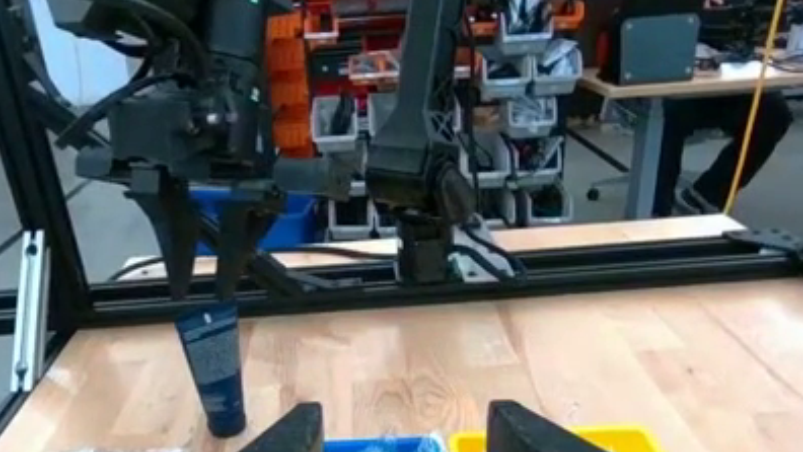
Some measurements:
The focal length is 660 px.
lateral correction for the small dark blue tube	left 0.101 meters
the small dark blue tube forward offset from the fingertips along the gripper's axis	0.321 meters
